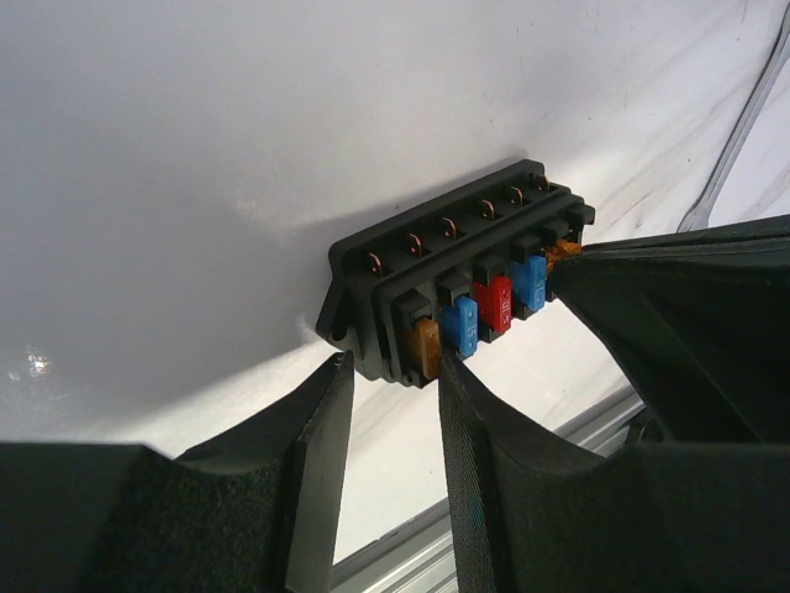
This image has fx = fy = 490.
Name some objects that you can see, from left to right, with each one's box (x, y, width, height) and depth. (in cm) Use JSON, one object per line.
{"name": "black fuse box", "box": [316, 159, 279, 228], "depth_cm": 15.1}
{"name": "blue blade fuse", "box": [441, 296, 37, 60], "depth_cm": 14.9}
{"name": "red blade fuse", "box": [474, 275, 38, 57], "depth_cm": 15.7}
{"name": "blue blade fuse", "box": [510, 256, 37, 55], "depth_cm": 16.5}

